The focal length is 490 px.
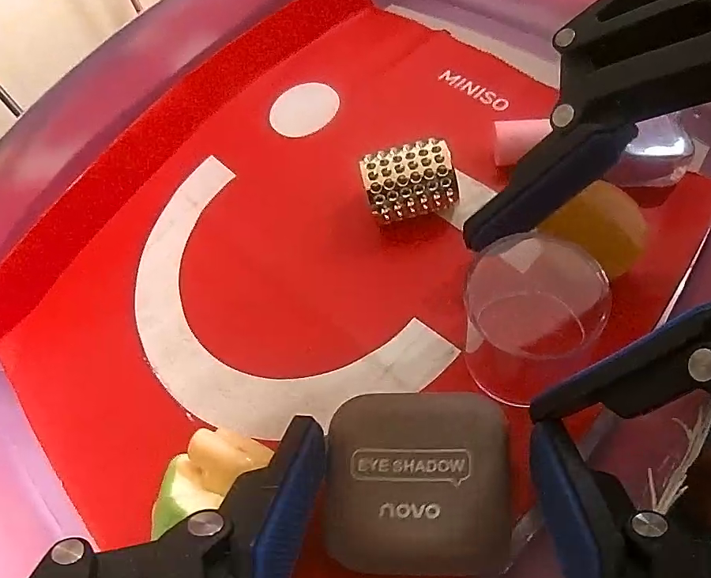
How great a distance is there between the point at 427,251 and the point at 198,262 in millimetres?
86

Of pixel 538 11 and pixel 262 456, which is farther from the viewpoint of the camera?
pixel 538 11

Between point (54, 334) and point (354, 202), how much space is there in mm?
137

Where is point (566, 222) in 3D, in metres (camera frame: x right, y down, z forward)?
(0.064, -0.021, 0.139)

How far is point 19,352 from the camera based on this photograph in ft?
0.580

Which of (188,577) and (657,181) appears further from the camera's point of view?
(657,181)

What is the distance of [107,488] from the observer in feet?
0.474

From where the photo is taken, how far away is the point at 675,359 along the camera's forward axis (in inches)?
3.46

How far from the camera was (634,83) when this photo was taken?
10.0 centimetres

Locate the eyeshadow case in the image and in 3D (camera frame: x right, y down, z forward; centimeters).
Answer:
(421, 484), at (1.5, 4.7, 11.0)

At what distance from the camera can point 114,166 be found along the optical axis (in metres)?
0.186

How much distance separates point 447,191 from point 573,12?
122 millimetres

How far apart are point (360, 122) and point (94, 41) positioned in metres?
1.195

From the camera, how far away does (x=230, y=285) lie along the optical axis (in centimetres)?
17.3

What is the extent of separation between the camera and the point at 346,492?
0.372ft

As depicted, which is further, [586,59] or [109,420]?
[109,420]

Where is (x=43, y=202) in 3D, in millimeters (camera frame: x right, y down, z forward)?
(-132, -37, 172)

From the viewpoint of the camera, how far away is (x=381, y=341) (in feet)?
0.500
